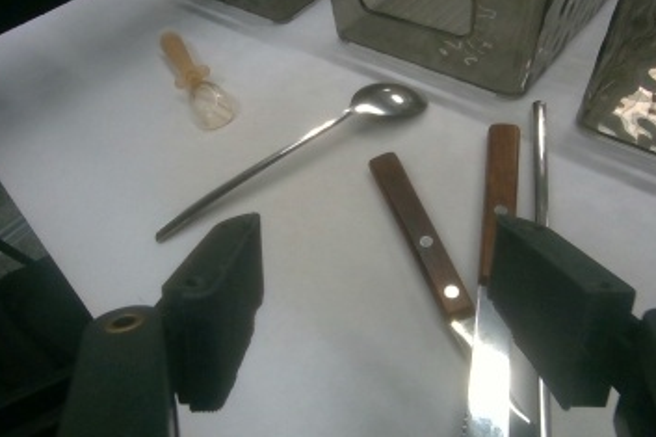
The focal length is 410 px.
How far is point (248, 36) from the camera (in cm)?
33.9
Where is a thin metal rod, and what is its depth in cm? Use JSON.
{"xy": [184, 218], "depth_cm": 22.5}
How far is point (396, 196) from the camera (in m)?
0.20
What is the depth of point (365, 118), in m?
0.26
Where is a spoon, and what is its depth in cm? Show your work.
Pixel: (210, 99)
Edge pixels: (181, 86), (208, 71)
Span in the image = √((208 − 181)² + (86 − 71)²) = 31 px
Real span ≈ 2.4 cm
Depth = focal length × real span / span in the image = 410 × 2.4 / 31 = 31.7 cm
